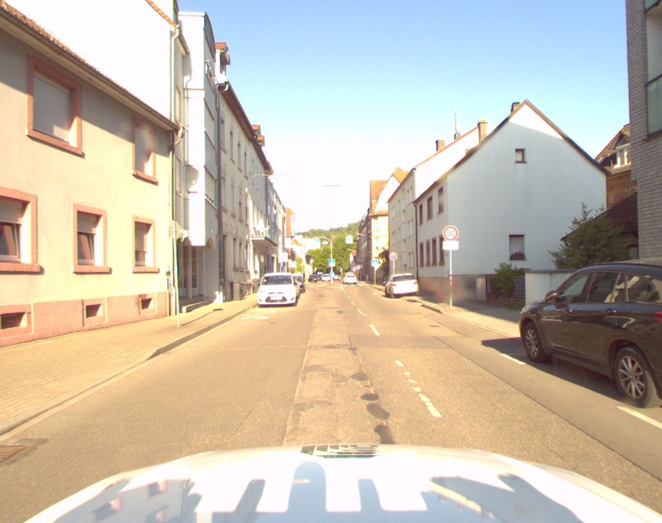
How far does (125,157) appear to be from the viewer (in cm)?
1431

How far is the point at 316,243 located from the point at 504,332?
53171mm

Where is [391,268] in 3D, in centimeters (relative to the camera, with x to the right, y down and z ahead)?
(698, 79, 5474)

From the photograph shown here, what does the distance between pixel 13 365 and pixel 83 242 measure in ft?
20.3

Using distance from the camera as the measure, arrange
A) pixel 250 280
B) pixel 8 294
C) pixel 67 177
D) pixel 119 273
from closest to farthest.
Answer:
pixel 8 294 → pixel 67 177 → pixel 119 273 → pixel 250 280

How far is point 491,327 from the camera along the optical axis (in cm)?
1263

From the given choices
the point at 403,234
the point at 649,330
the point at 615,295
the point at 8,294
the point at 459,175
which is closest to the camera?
the point at 649,330

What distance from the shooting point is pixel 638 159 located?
10305mm

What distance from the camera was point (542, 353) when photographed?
304 inches

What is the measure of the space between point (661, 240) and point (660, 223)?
13.8 inches

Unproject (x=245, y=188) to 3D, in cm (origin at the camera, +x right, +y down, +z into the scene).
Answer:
(-592, -502, 3295)

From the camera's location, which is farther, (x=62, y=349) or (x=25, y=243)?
(x=25, y=243)

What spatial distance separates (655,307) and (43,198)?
1195 centimetres

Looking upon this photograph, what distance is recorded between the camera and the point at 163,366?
791 centimetres

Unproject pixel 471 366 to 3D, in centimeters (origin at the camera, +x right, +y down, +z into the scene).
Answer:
(222, 164, 746)

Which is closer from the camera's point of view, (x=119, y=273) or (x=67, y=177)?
(x=67, y=177)

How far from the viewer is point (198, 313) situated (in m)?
17.2

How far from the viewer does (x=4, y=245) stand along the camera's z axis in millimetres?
10624

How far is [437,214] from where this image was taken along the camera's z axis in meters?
30.1

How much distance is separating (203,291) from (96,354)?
14983 mm

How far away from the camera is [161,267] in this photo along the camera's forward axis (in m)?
16.2

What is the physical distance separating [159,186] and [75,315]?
232 inches
